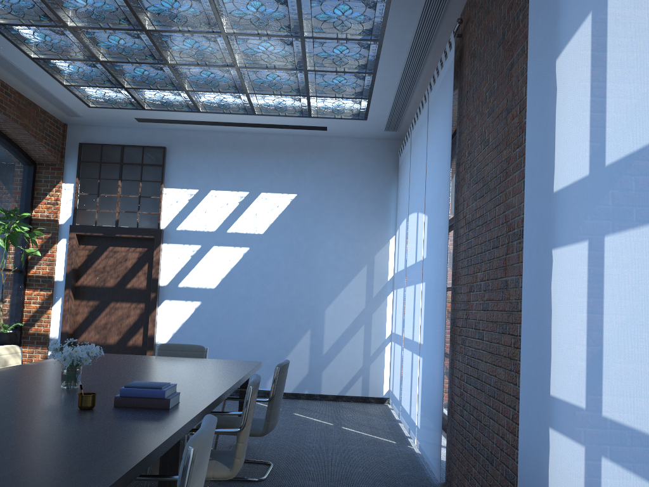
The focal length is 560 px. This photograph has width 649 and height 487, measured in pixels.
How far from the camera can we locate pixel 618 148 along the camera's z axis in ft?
6.23

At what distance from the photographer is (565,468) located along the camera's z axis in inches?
86.1

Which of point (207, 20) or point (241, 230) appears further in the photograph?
point (241, 230)

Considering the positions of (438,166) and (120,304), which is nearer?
(438,166)

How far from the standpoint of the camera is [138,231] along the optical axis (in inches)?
333

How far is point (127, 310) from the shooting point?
852 cm

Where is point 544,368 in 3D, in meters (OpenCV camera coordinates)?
(0.96, 0.44, 2.45)

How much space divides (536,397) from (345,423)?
14.7 feet

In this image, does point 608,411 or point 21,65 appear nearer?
point 608,411

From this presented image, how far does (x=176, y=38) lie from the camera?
18.6 ft

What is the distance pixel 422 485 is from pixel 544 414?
93.7 inches

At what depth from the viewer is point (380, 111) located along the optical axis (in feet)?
24.4

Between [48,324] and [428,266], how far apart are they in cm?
597

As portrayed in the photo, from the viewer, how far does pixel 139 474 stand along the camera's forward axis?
2.00 m

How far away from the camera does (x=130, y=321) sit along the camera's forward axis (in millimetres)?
8505

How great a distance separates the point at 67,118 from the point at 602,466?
8.53 metres

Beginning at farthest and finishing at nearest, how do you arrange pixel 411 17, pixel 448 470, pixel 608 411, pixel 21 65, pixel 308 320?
pixel 308 320 > pixel 21 65 > pixel 411 17 > pixel 448 470 > pixel 608 411

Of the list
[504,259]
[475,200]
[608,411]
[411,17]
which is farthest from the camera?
[411,17]

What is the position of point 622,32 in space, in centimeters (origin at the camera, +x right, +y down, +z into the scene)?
(101, -79, 191)

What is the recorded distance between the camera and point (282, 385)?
463 cm

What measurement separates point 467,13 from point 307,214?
14.3ft

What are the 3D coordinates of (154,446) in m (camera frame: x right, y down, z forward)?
(-0.67, 0.71, 2.23)

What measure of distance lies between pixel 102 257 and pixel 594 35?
7860 millimetres
